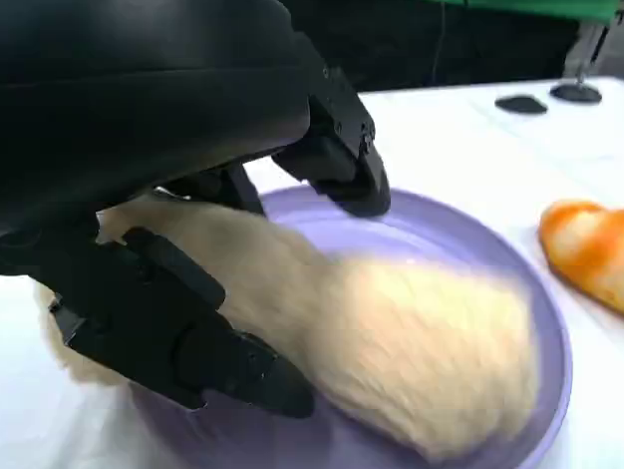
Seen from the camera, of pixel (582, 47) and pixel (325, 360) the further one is pixel (582, 47).
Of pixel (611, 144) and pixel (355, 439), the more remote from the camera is pixel (611, 144).
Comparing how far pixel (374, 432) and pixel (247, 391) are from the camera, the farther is pixel (374, 432).
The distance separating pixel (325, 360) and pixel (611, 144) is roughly 15 inches.
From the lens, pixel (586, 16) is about 25 inches away.
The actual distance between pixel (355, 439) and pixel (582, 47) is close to 31 inches.
